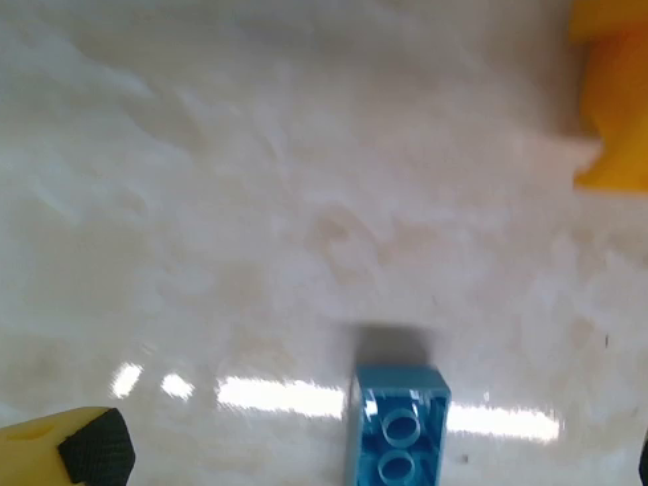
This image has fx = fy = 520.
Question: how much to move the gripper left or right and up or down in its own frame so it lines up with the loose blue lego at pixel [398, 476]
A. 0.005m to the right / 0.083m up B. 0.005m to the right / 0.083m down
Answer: B

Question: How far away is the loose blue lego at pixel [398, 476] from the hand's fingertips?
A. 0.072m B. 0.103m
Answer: B

